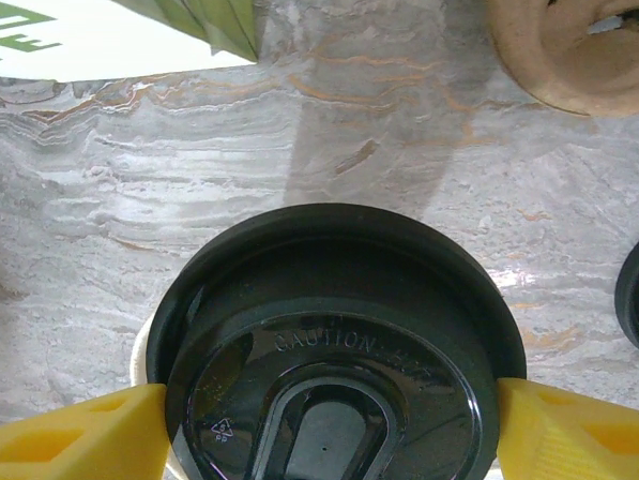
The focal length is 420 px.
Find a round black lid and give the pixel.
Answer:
(336, 360)

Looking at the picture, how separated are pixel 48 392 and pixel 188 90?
22.6cm

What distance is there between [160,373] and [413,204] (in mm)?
147

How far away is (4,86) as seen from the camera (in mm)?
225

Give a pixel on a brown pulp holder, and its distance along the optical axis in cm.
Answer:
(582, 40), 15.9 cm

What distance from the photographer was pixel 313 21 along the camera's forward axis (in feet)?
0.628

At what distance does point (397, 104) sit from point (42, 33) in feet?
0.457

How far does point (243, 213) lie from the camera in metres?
0.223

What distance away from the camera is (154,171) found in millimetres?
225

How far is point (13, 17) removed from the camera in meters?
0.092

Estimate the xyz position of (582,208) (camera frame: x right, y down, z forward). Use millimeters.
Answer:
(125, -15, 195)

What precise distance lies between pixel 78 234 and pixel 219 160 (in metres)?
0.100

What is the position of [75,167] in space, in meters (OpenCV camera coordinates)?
(-0.135, -0.040, 0.232)

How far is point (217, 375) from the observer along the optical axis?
0.278 feet

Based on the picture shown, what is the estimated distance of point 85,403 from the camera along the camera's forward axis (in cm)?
8.1

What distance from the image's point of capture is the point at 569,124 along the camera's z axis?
0.186m

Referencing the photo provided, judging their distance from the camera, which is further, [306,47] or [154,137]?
[154,137]

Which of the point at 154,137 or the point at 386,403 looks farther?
the point at 154,137

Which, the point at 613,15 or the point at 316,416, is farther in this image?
the point at 613,15
